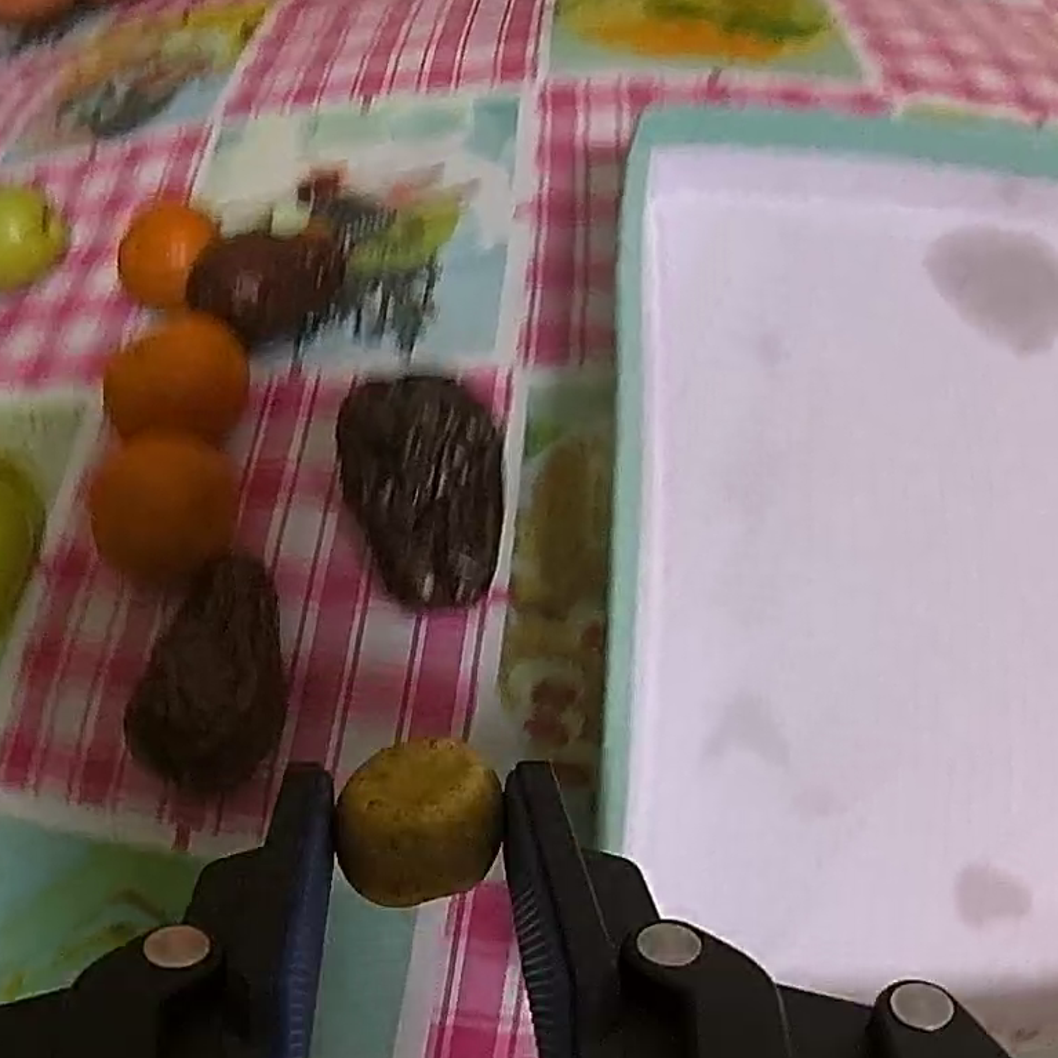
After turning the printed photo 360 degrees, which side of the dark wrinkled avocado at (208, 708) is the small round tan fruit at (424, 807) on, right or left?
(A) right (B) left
A
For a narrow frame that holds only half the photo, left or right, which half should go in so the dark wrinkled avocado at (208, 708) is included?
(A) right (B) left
B
